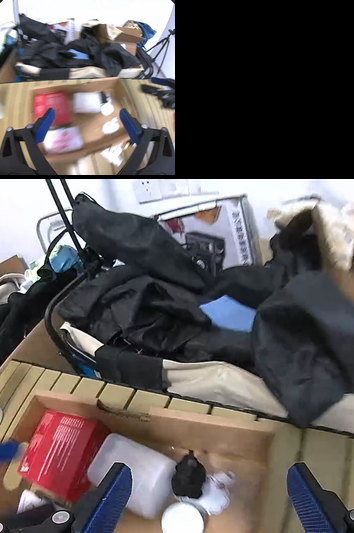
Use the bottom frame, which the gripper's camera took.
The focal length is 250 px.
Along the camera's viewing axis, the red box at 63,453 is 26.4cm out.
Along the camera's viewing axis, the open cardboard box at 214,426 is 21.4cm out.
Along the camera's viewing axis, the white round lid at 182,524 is 19.7cm out.
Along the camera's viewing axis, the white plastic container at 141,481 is 21.6cm out.
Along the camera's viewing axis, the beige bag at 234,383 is 30.4cm out.
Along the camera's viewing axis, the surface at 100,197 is 68.6cm out.
